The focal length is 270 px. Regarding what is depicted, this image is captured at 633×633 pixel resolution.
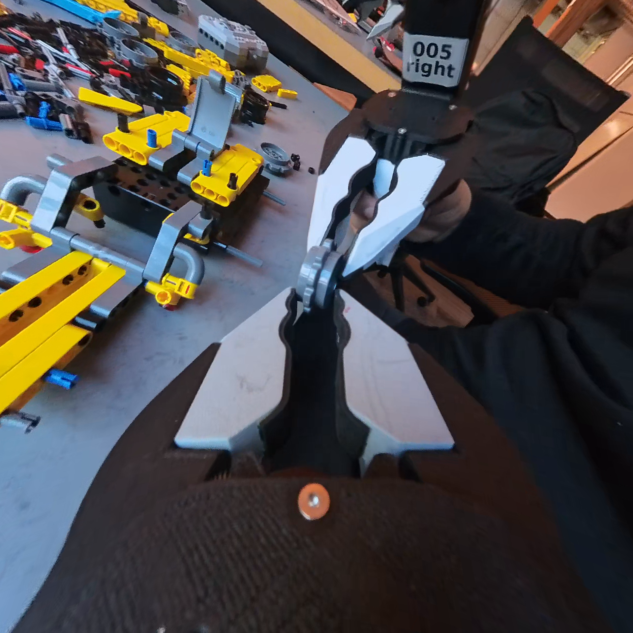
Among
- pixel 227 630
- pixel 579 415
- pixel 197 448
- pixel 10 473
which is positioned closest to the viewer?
pixel 227 630

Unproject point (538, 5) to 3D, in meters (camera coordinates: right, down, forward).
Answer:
(3.721, -5.210, 4.443)

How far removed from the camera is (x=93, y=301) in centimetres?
11.4

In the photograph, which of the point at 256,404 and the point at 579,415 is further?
the point at 579,415

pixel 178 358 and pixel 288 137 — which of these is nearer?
pixel 178 358

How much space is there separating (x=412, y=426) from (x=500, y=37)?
7.235 m

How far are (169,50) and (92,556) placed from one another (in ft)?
1.375

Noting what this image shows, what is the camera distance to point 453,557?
0.043m

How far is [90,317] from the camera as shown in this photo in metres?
0.110

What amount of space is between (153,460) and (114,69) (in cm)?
34.2

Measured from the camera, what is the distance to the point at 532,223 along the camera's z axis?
0.986 feet

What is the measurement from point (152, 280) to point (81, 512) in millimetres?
101

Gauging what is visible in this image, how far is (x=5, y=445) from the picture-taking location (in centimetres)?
9.0

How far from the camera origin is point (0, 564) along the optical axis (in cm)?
7.7

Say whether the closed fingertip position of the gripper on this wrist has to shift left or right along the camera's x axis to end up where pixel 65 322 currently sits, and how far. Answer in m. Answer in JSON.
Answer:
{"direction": "left", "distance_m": 0.097}

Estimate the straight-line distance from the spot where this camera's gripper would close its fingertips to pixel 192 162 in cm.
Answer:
11.1

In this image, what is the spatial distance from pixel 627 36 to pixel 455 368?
25.409 ft

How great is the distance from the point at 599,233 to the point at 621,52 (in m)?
7.458

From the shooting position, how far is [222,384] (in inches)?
3.09

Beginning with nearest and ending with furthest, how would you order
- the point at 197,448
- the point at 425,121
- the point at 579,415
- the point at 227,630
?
the point at 227,630, the point at 197,448, the point at 579,415, the point at 425,121

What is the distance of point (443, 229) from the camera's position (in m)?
0.270

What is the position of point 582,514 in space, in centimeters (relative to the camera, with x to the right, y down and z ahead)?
(12.5, 9.3, 12.5)

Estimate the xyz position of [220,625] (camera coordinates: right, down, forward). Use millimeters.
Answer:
(-13, 43, 37)

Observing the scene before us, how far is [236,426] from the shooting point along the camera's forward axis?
67 millimetres

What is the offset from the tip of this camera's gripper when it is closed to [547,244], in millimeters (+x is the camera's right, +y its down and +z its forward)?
(260, -66, 146)

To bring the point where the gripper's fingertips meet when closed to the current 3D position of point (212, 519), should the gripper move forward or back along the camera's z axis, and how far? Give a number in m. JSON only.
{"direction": "back", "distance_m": 0.105}

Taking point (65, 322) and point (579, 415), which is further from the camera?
point (579, 415)
